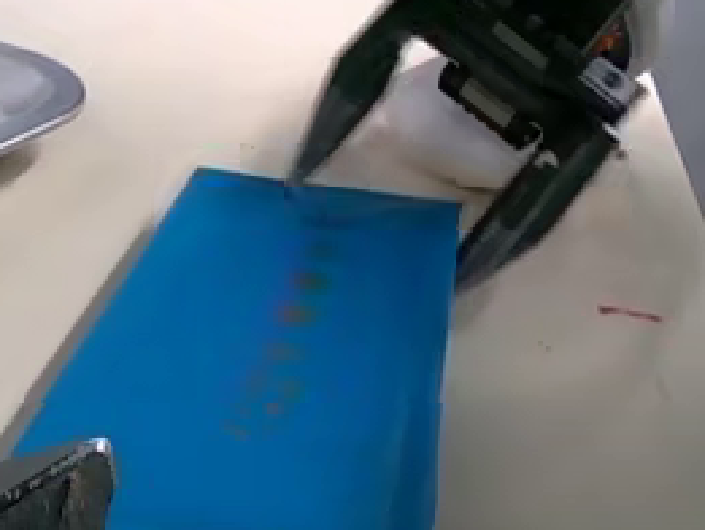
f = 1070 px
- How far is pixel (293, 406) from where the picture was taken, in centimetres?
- Approximately 22.6cm.
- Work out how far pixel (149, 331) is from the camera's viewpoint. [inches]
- Around 9.8in.
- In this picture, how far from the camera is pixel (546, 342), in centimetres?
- The depth is 30.7cm.
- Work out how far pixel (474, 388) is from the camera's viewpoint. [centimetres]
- Pixel (474, 388) sits about 28.0cm away.
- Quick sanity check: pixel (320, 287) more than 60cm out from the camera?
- no
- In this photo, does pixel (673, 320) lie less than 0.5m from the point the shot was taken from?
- yes
